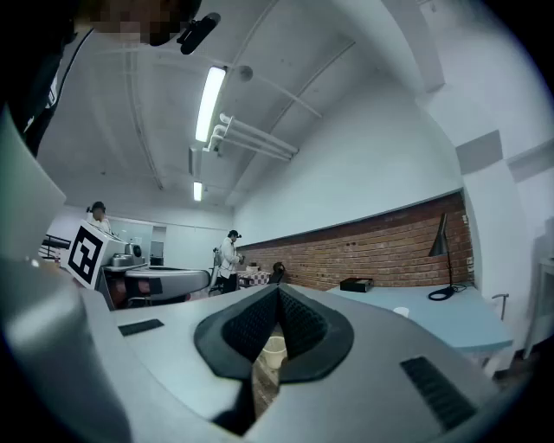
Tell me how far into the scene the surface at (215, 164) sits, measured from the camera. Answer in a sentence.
The estimated depth of the surface at (215, 164) from the camera is 226.9 cm.

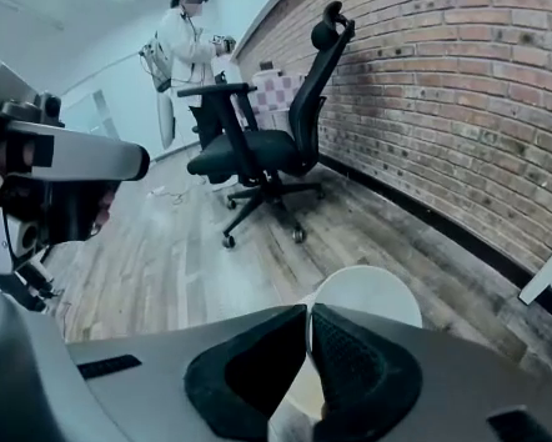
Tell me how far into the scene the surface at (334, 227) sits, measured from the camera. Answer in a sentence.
The estimated depth of the surface at (334, 227) from the camera is 94.1 cm.

